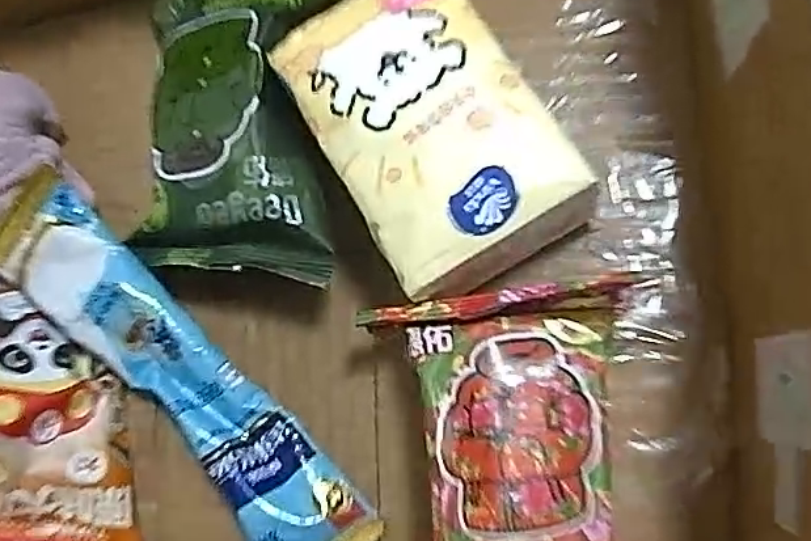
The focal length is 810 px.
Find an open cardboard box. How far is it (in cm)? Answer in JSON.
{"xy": [786, 178], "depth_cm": 18.0}
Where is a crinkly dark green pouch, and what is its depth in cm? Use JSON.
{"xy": [229, 113], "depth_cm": 23.1}
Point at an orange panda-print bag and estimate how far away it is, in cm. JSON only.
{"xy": [39, 453], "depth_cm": 24.0}
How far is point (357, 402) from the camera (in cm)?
25.8
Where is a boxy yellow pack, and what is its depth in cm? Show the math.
Pixel: (433, 126)
Edge pixels: (343, 181), (523, 76)
Span in pixels = sqrt((523 - 343)^2 + (181 - 76)^2) = 208 px
Real span: about 5.7 cm
Depth = focal length * real span / span in pixels = 810 * 5.7 / 208 = 22.2 cm
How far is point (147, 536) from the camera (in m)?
0.261
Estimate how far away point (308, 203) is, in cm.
23.5
